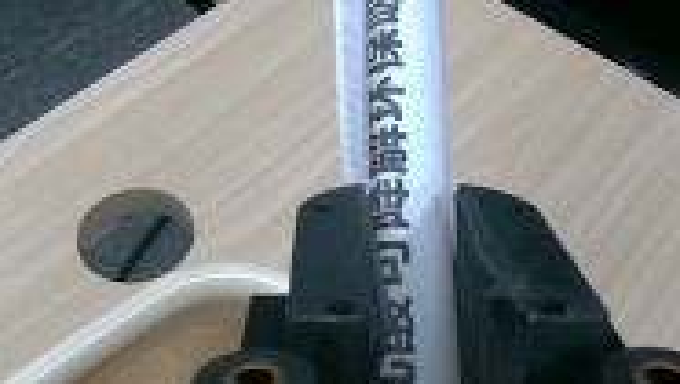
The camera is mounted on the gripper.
> What's the straight distance from the spot at pixel 616,71 over to the spot at pixel 173,305 (cm)? Return JSON.
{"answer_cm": 33.9}
> What's the camera depth reading for the spot at pixel 389,23 (cm)? Return JSON.
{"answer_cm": 10.9}
> Which object has the greater depth, the spot at pixel 78,272 or the spot at pixel 510,265? Return JSON.
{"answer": "spot at pixel 78,272"}
> closer to camera: the spot at pixel 173,305 or the spot at pixel 330,140? Return JSON.
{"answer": "spot at pixel 173,305"}
> How much extra distance from the camera does the spot at pixel 616,71 have compared with the spot at pixel 20,360 (cm)? Return JSON.
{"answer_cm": 12.5}
> How much is the distance from the spot at pixel 78,272 to the spot at pixel 389,23 (cm)? Return JSON.
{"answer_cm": 25.6}
